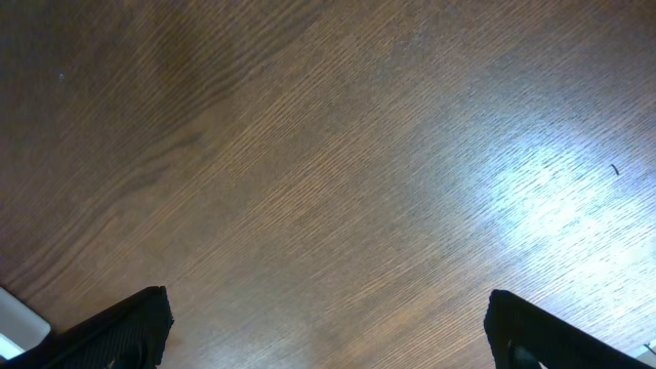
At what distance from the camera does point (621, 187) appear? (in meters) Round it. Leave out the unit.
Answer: 0.25
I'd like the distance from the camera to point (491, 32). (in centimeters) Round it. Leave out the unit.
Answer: 22
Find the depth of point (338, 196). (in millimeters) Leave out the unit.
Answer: 260
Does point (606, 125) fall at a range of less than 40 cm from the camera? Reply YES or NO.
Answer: YES
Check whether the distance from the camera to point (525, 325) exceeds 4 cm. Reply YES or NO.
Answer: YES
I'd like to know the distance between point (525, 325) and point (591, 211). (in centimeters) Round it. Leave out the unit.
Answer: 24
